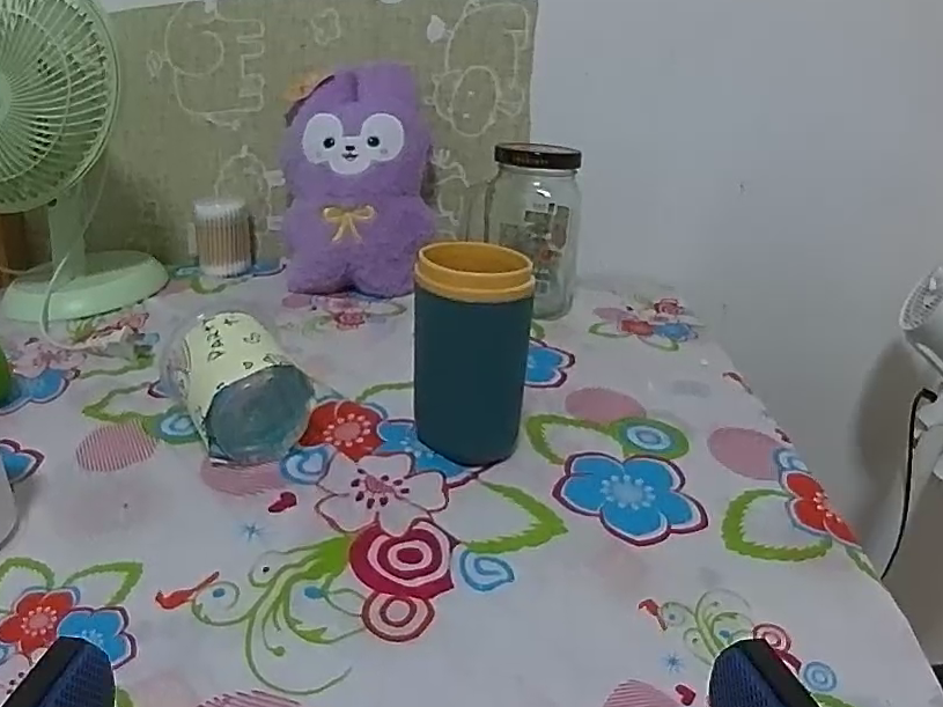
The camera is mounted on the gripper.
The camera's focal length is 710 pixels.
quick q: the cup or the purple plush toy, which is smaller in real life? Answer: The cup
depth check: moving the cup to the purple plush toy, does it go closer to the camera or farther from it? Answer: Farther
To reach the purple plush toy, which way would the green fan need to slide across the image, right or left? Answer: Right
